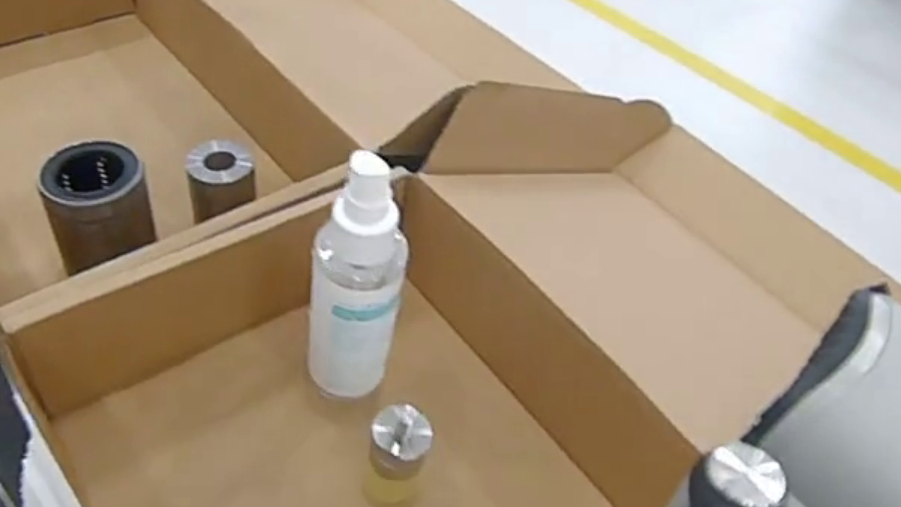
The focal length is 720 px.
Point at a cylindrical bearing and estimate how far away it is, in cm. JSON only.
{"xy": [96, 203], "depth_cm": 34.4}
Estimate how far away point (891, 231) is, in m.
1.51
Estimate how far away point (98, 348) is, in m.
0.33
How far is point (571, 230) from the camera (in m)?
0.40
